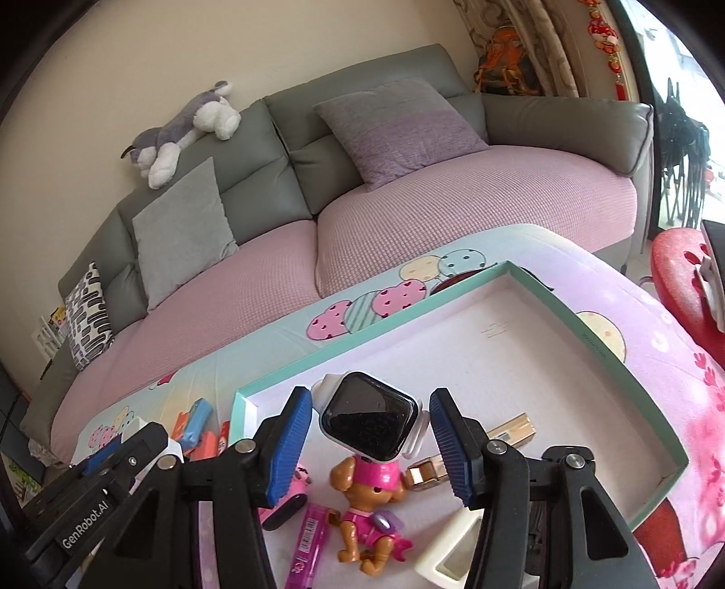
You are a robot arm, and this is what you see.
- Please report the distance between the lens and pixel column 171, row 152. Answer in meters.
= 0.725
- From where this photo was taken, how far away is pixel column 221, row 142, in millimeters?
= 752
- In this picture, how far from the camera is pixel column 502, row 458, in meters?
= 0.067
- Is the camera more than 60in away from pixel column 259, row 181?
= no
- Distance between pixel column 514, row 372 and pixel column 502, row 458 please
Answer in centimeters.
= 13.8
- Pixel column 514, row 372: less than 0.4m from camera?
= yes
